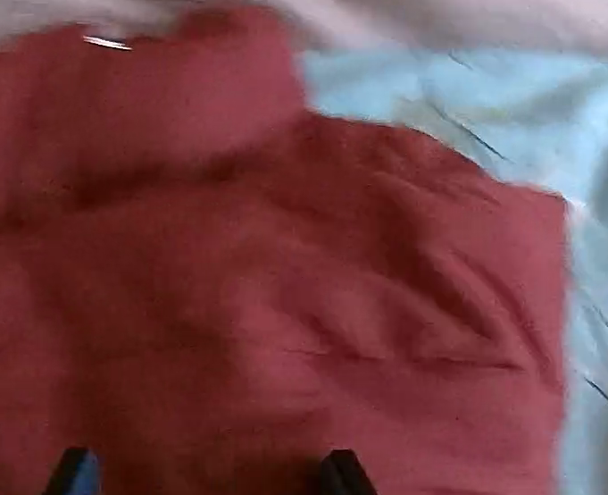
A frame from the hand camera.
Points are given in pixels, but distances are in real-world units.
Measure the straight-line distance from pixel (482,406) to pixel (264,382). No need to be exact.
6cm.
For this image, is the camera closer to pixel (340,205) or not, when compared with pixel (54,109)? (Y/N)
Y.
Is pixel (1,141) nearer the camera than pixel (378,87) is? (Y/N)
Y.
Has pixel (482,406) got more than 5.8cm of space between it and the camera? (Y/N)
Y.
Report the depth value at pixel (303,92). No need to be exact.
27cm.
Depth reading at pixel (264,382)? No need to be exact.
15cm.
